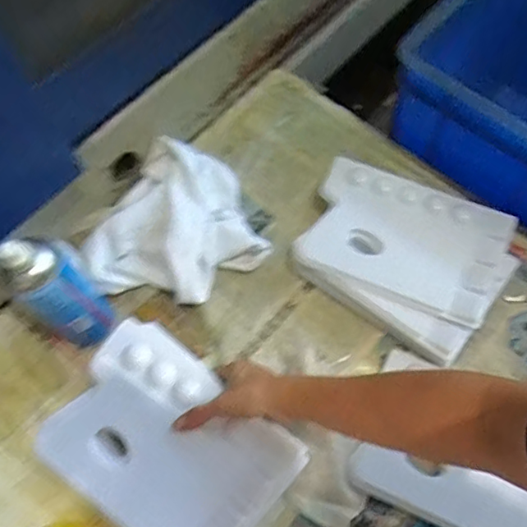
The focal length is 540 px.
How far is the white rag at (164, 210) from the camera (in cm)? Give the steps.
Opposite edges: (205, 153), (108, 295)
Real span ≈ 21.5 cm
Span in pixels = √((205 - 108)² + (295 - 153)²) = 172 px
Distance = focal length × real span / span in pixels = 540 × 21.5 / 172 = 67.5 cm
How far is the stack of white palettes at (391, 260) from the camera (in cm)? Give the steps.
Opposite edges: (318, 189), (504, 287)
Real span ≈ 26.3 cm
Span in pixels = √((504 - 318)² + (287 - 189)²) = 210 px
Distance = focal length × real span / span in pixels = 540 × 26.3 / 210 = 67.6 cm
